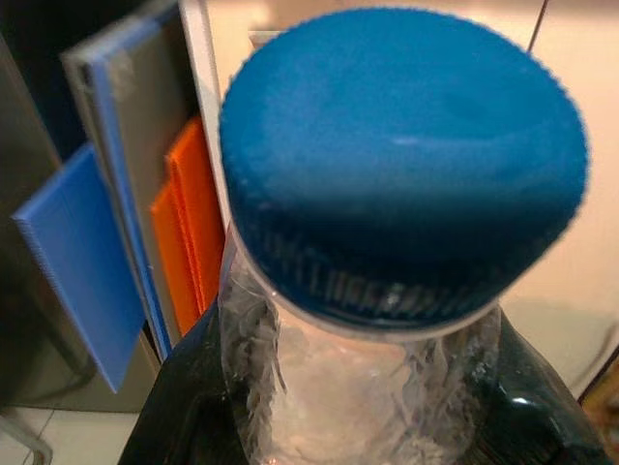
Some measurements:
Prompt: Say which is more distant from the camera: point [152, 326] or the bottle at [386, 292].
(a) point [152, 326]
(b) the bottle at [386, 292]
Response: (a) point [152, 326]

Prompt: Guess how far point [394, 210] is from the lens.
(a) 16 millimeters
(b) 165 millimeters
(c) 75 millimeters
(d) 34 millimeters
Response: (c) 75 millimeters

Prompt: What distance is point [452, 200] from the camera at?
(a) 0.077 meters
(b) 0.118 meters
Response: (a) 0.077 meters

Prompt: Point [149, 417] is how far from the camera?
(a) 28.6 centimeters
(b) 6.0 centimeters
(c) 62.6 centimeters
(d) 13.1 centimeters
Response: (b) 6.0 centimeters

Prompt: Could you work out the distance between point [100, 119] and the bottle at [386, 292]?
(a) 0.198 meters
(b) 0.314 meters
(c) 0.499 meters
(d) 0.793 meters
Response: (b) 0.314 meters

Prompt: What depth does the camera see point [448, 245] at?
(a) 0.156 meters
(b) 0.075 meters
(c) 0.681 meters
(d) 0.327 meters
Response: (b) 0.075 meters

